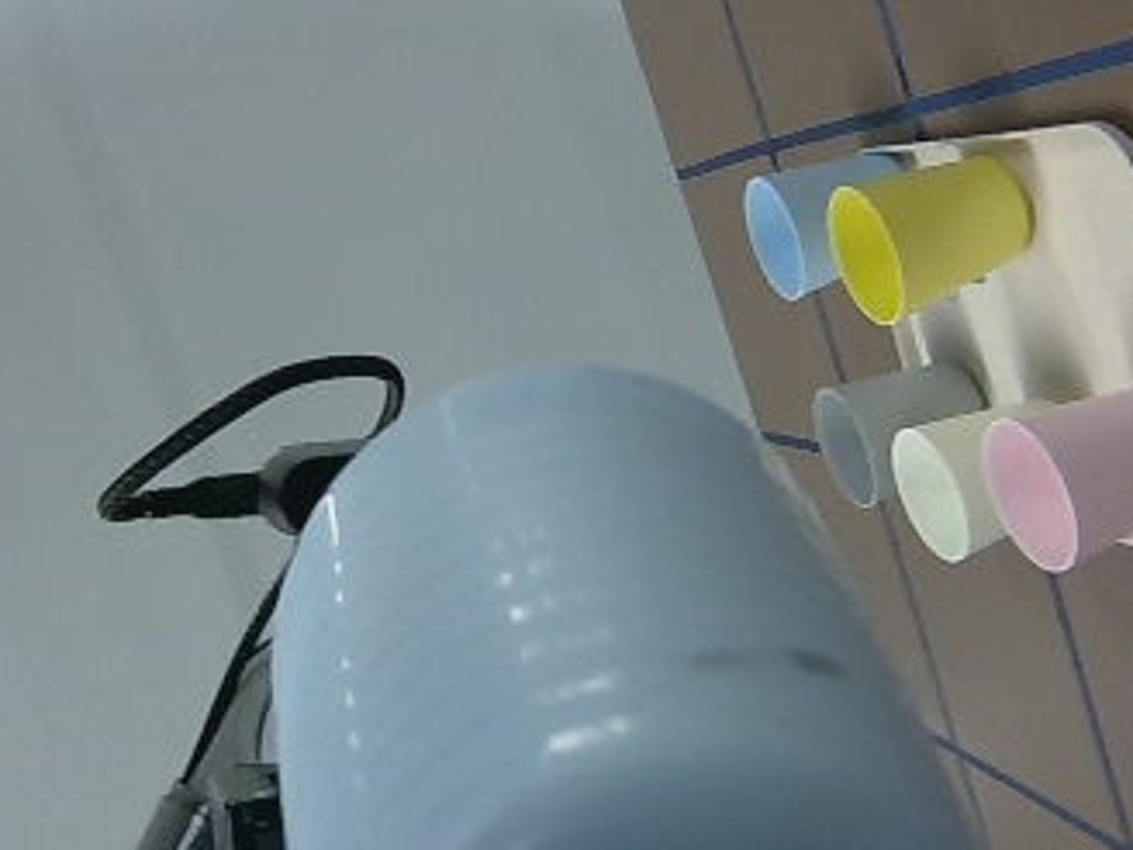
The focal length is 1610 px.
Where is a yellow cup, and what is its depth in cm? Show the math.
Position in the image: (924, 229)
Edges: (841, 268), (1017, 180)
Apparent size = √((1017 − 841)² + (268 − 180)²) = 197 px
Real size ≈ 10.4 cm
Depth = focal length × real size / apparent size = 1610 × 10.4 / 197 = 85.0 cm
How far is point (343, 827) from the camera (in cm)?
14.2
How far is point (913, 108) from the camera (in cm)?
92.7
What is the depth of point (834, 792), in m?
0.124
